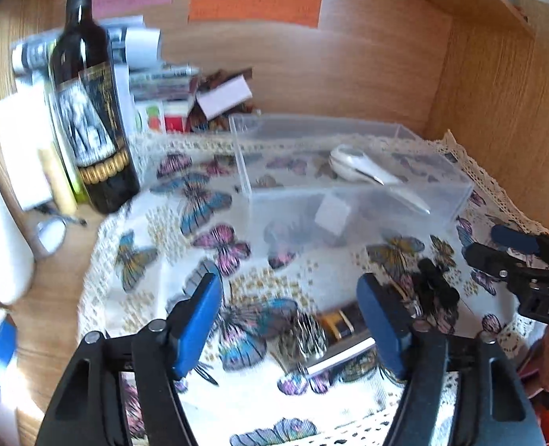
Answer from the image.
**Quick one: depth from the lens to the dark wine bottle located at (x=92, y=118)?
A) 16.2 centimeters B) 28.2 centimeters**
A) 16.2 centimeters

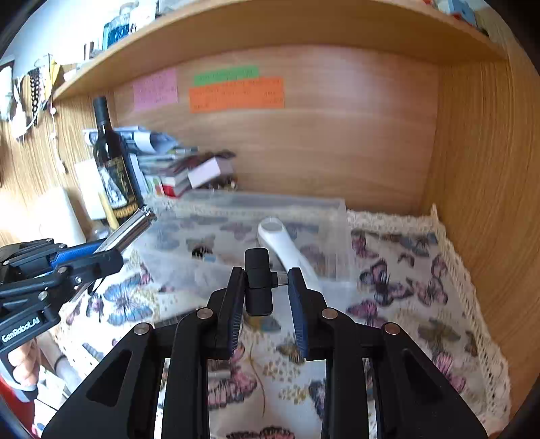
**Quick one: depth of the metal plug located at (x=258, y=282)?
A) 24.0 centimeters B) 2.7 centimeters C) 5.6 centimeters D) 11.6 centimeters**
D) 11.6 centimeters

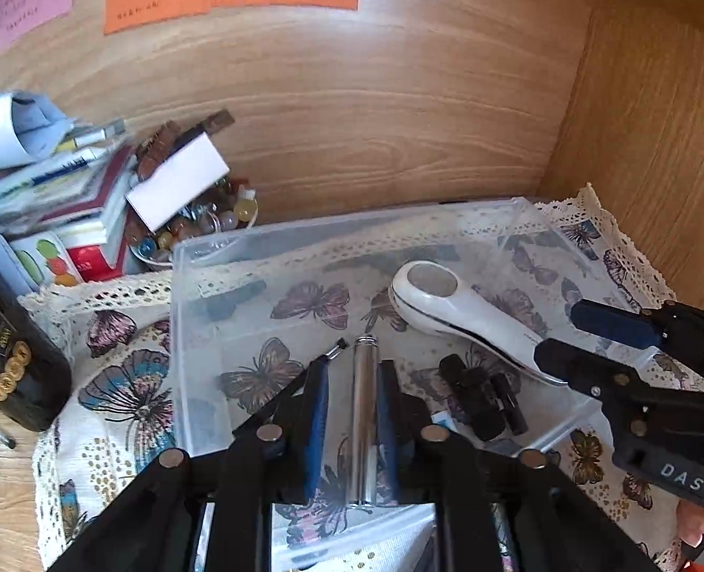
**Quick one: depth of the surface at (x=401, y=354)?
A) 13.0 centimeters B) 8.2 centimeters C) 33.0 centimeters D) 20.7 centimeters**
D) 20.7 centimeters

